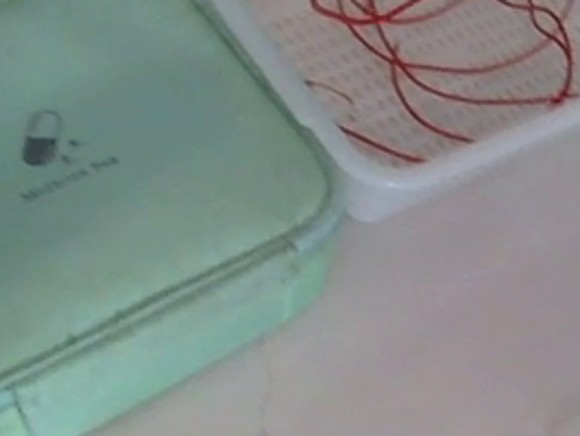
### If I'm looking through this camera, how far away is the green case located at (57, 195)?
44.0cm

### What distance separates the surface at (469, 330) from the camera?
52.5cm

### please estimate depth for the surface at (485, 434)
48.8cm

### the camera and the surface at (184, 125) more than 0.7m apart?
no

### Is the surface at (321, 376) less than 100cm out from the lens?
yes

